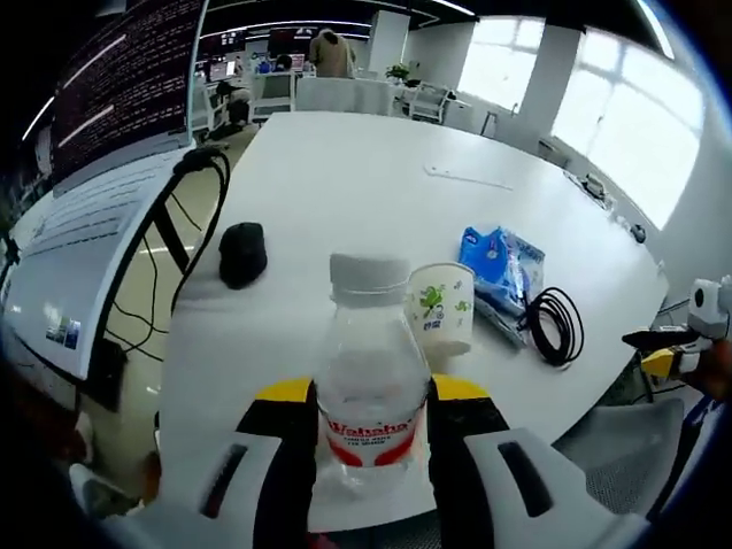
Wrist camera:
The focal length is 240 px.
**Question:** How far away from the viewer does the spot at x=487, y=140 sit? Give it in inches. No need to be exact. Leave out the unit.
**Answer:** 39

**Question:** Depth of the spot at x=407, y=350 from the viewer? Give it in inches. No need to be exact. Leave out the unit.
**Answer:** 4

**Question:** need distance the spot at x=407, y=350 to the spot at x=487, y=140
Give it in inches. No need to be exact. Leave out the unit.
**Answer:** 51

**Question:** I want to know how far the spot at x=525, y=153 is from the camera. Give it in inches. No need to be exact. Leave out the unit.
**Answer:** 42

